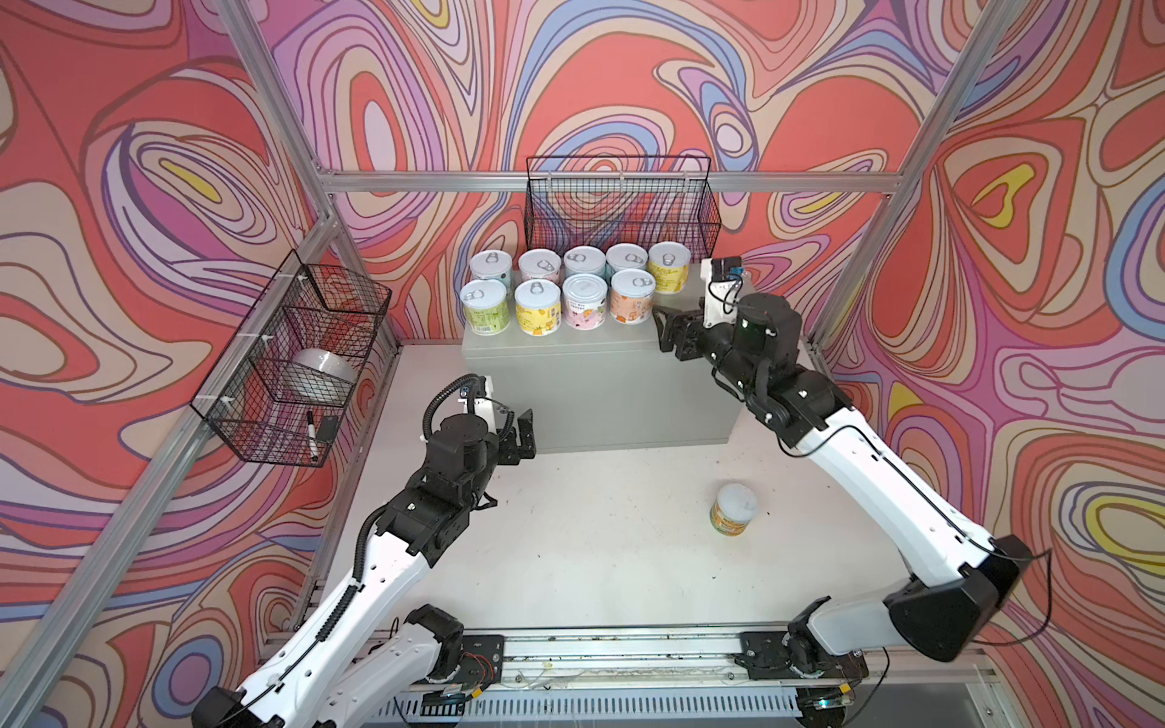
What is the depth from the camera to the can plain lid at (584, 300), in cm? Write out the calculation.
Real size ≈ 10.3 cm
Opposite edges: (584, 271), (584, 330)
Size in pixels = 330 − 271 = 59 px
Focal length ≈ 440 px
Distance from the camera = focal length × real size ÷ size in pixels = 440 × 10.3 ÷ 59 = 76.8 cm
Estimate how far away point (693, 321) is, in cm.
60.0
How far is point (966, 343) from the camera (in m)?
0.787
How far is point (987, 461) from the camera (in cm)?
74.5
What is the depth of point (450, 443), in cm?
52.0
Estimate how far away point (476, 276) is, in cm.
77.1
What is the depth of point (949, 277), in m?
0.827
